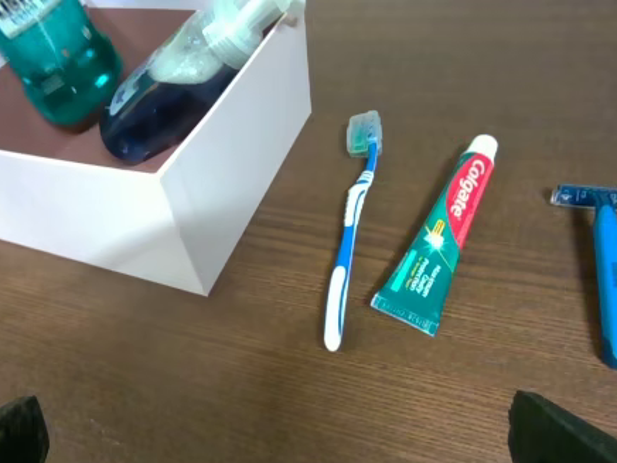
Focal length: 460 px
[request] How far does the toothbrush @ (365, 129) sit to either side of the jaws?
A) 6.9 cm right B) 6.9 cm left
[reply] A
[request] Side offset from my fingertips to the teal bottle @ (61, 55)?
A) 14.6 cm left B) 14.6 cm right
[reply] A
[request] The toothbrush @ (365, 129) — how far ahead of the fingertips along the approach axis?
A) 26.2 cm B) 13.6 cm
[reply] A
